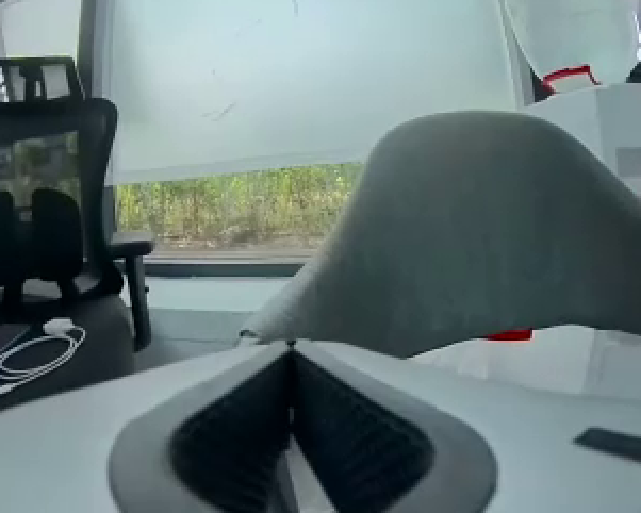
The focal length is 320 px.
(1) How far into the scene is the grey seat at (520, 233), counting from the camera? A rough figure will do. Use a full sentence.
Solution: Looking through the camera, the grey seat at (520, 233) is about 35 centimeters away.
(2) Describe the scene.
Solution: A rounded grey chair back stands in front of a window with a pale blind pulled most of the way down, and greenery shows beneath it. On the left is a black mesh-backed office chair with a coiled cable on its seat. The gripper's pale body and dark ribbed fingers fill the bottom of the view.
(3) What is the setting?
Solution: It is an indoor space that looks like an office or workspace, next to a window.
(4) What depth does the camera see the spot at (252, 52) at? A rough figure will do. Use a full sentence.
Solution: The estimated depth of the spot at (252, 52) from the camera is 99 centimeters.
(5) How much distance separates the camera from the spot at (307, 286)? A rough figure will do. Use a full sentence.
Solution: From the viewpoint of this photo, the spot at (307, 286) is 27 centimeters away.
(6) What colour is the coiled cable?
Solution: White
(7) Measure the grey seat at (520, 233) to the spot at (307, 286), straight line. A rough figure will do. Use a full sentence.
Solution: Between the grey seat at (520, 233) and the spot at (307, 286), the distance is 26 centimeters.
